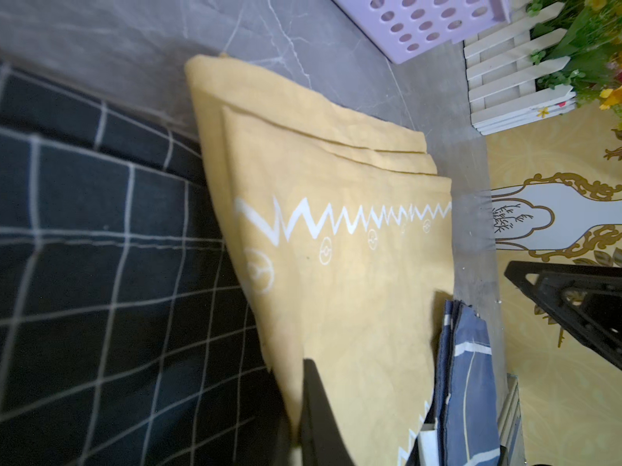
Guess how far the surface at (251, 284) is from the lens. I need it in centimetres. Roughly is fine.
8 cm.

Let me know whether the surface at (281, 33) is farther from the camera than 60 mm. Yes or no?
Yes.

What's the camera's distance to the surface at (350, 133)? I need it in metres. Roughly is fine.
0.15 m.

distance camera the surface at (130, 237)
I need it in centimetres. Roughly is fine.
6 cm.

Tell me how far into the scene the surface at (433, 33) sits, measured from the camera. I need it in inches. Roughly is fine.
8 in.

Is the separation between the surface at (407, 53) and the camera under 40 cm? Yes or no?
Yes.

